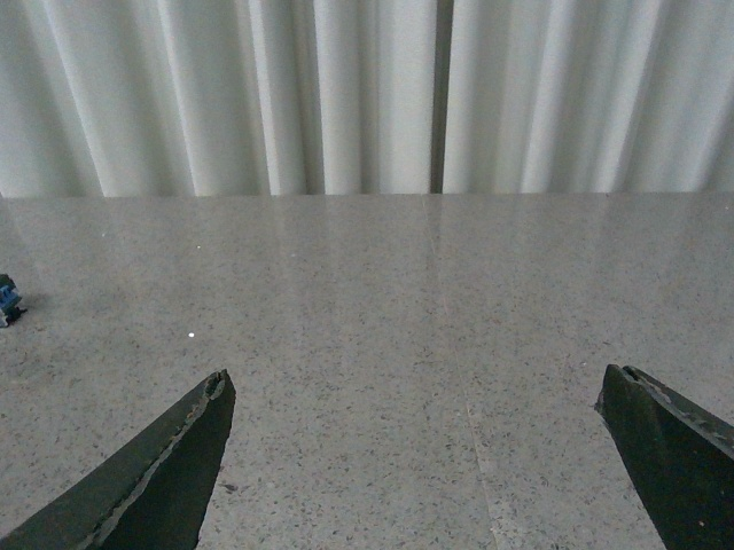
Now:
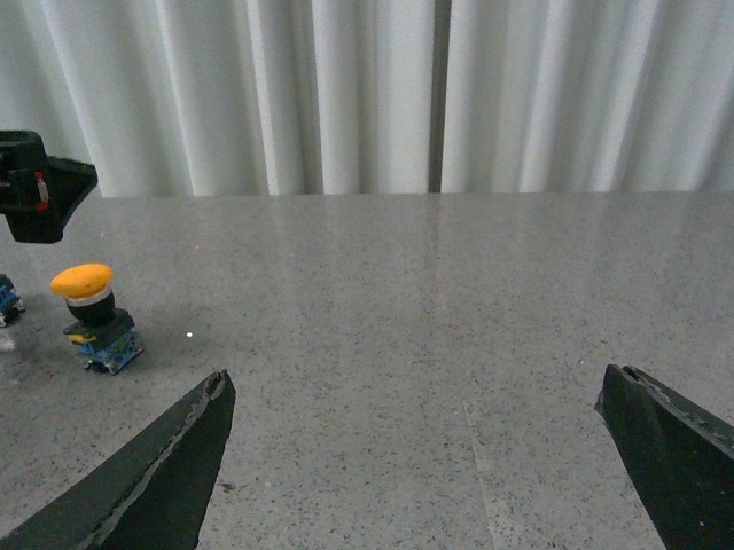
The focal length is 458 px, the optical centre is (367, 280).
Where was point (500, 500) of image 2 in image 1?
[503, 501]
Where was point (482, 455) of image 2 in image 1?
[485, 456]
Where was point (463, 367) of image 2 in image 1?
[466, 368]
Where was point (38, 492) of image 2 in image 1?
[40, 492]
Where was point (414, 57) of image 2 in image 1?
[416, 57]
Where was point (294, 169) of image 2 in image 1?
[295, 168]
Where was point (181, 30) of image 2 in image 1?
[183, 29]
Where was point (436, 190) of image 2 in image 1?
[438, 191]
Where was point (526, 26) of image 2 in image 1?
[529, 27]
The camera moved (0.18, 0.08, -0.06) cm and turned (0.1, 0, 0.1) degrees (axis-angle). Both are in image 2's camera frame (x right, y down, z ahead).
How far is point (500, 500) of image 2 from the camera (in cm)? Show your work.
Match in image 1: (503, 501)
Lens distortion: small
Without the rotation = (503, 501) rotated by (-0.1, 0, -0.1) degrees = (504, 502)
Shift in x = 504 − 500 = 4 px, too small to triangulate
Depth by eye ≈ 25.0 cm
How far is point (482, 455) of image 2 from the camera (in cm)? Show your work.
Match in image 1: (485, 456)
Lens distortion: small
Without the rotation = (485, 456) rotated by (-0.1, 0, -0.1) degrees = (485, 457)
Shift in x = 485 − 482 = 3 px, too small to triangulate
Depth by eye ≈ 27.7 cm
